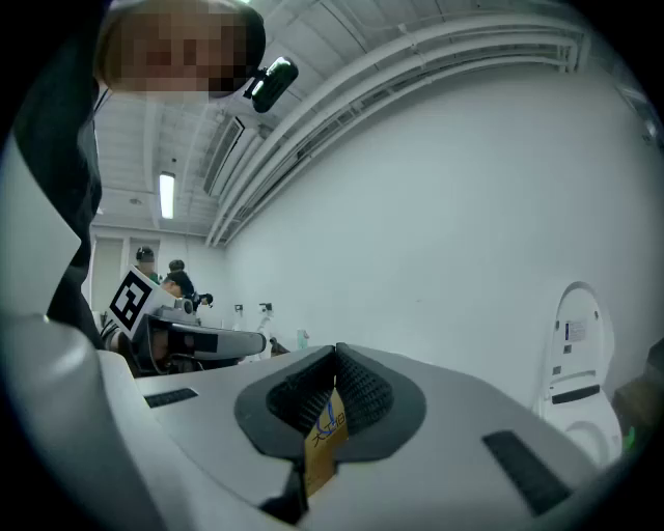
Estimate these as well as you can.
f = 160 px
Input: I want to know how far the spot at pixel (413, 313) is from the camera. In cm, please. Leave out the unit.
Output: 92.8
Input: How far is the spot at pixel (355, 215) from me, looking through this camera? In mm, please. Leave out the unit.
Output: 1284
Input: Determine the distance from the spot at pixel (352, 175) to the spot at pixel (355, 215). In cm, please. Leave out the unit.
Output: 40.7
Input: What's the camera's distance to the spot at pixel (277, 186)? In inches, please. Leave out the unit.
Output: 80.6
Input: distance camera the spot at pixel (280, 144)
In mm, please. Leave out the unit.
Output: 1525
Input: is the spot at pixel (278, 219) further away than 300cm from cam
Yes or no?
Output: no
